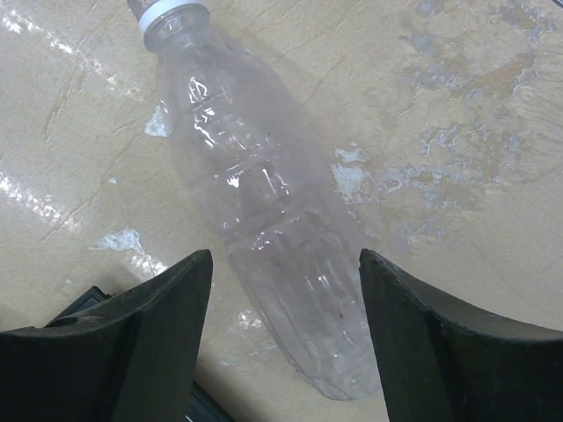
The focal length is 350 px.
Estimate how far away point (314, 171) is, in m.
0.20
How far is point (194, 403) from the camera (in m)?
0.19
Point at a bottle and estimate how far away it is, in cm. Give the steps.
Pixel: (280, 239)
Endpoints: (203, 219), (320, 162)
Size in pixels = √((320 − 203)² + (219 − 162)²) = 130 px
Real size ≈ 7.4 cm
Distance from the camera = focal length × real size ÷ size in pixels = 350 × 7.4 ÷ 130 = 19.9 cm
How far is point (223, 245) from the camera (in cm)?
20.4
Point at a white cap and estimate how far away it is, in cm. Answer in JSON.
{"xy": [145, 21], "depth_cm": 14.2}
